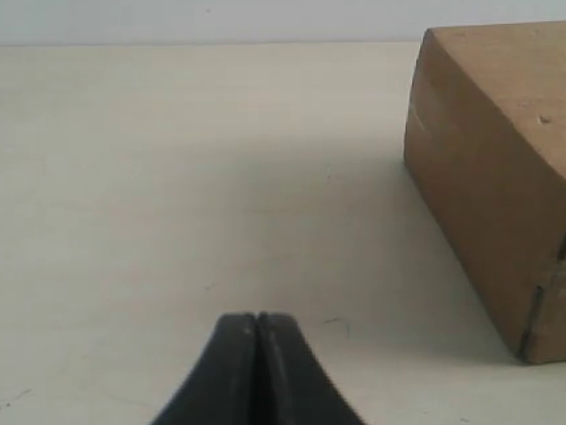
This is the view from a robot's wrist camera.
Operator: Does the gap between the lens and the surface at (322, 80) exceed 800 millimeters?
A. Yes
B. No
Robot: B.
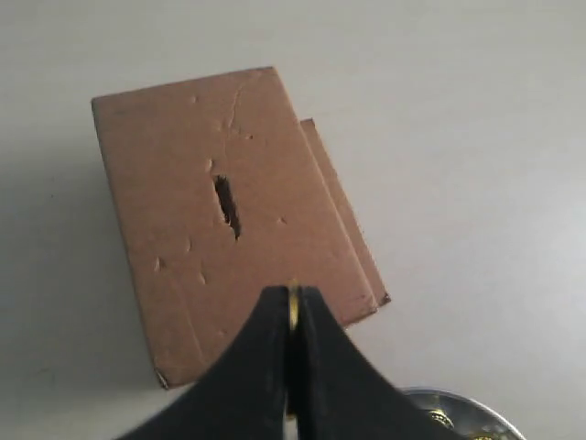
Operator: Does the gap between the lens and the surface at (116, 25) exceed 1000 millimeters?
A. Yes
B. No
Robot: B.
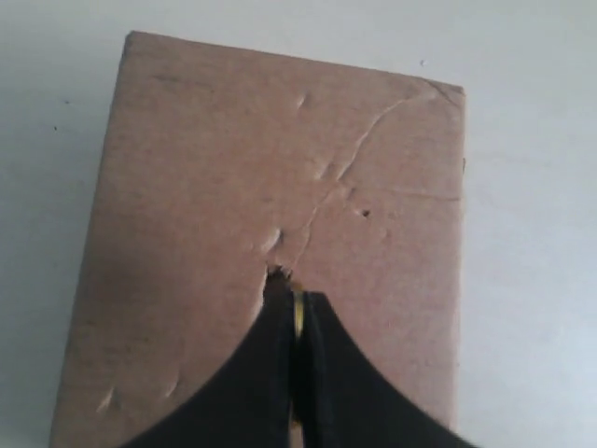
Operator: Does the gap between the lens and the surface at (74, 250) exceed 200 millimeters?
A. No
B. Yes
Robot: B.
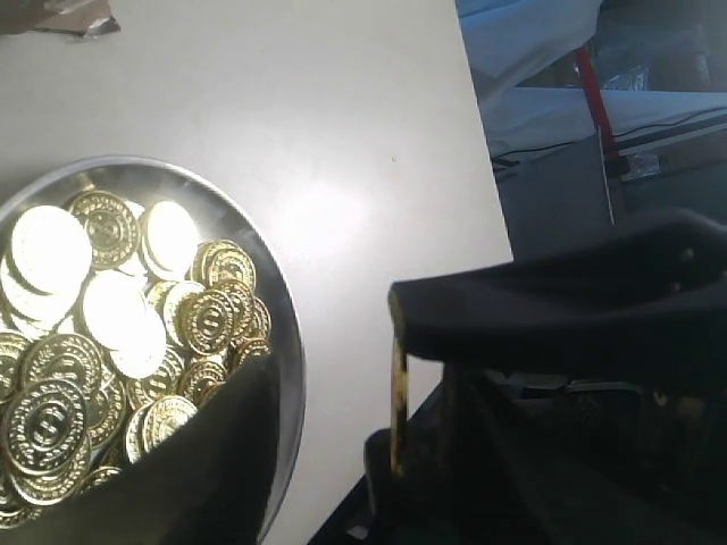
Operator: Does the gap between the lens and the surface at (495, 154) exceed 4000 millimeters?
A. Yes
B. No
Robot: B.
